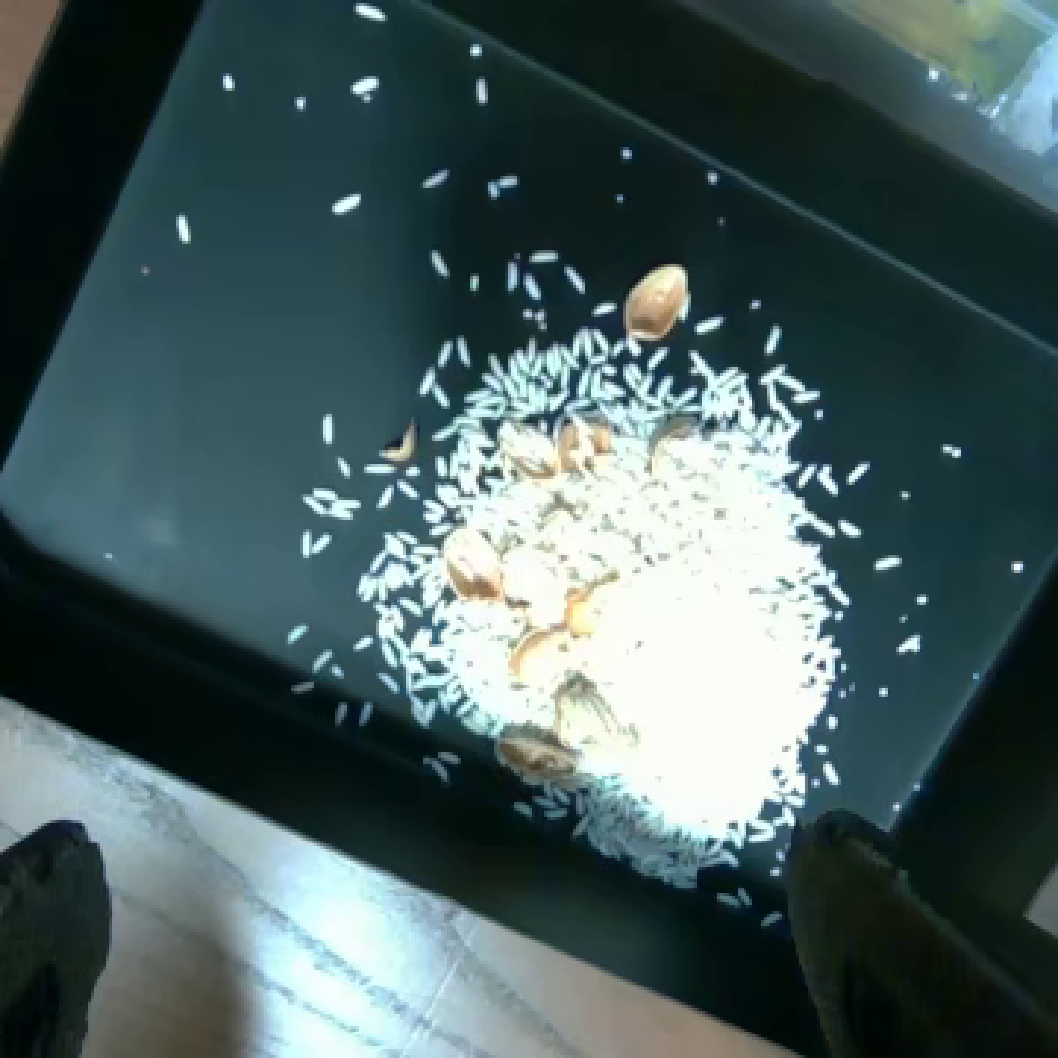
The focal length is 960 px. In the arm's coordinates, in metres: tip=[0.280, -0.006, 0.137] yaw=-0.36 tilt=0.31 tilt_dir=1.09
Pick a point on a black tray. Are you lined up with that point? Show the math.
Black tray: at (83, 518)
Spot straight below the gripper: (412, 579)
Offset right in the picture ≈ -0.082 m
Offset up in the picture ≈ 0.014 m
Picture right, in the arm's axes = (cos(yaw), sin(yaw)) = (cos(-0.36), sin(-0.36)) = (0.936, -0.352)
Picture up, in the arm's axes = (-sin(yaw), cos(yaw)) = (0.352, 0.936)
Move = offset right × picture right + offset up × picture up = -0.082 × (0.936, -0.352) + 0.014 × (0.352, 0.936) = (-0.072, 0.042) m
Target = tip + move = (0.280, -0.006) + (-0.072, 0.042) = (0.208, 0.036) m
Distance to move = √((-0.072)² + 0.042²) = 0.083 m
Lined up (within 0.02 m)? 0.083 ≥ 0.02, so no
